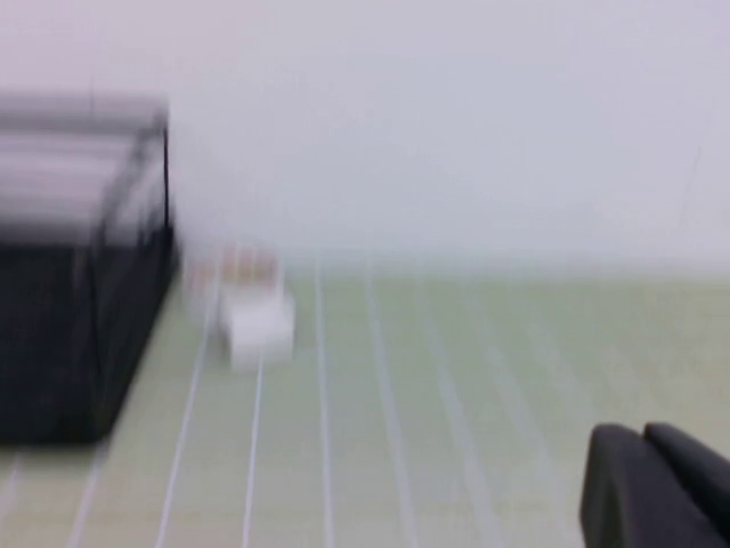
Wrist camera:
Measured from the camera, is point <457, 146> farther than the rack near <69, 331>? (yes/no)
yes
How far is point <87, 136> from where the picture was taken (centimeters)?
65.2cm
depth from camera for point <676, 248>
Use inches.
28.8in
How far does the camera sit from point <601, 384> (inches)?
22.4in
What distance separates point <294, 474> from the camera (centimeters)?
45.7cm
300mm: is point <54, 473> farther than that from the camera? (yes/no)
yes
